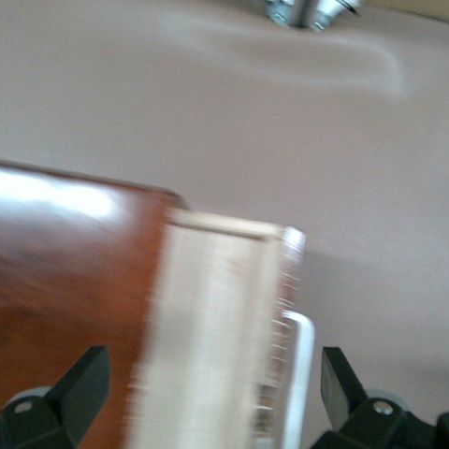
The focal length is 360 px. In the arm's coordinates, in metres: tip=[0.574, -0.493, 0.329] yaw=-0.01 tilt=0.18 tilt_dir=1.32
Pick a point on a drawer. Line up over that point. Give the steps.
Drawer: pixel (217, 319)
Going straight down, the gripper lands at: (219, 307)
Offset right in the image ≈ -0.003 m
Offset up in the image ≈ -0.013 m
Image right, in the arm's axes = (cos(yaw), sin(yaw)) = (cos(-0.01), sin(-0.01)) = (1.000, -0.010)
Image up, in the arm's axes = (-sin(yaw), cos(yaw)) = (0.010, 1.000)
Move = offset right × image right + offset up × image up = -0.003 × (1.000, -0.010) + (-0.013) × (0.010, 1.000) = (-0.003, -0.013) m
Goal = tip + move = (0.574, -0.493) + (-0.003, -0.013) = (0.571, -0.506) m
Distance to move = √((-0.003)² + (-0.013)²) = 0.013 m
Lined up to begin with (within 0.02 m)? 0.013 < 0.02, so yes
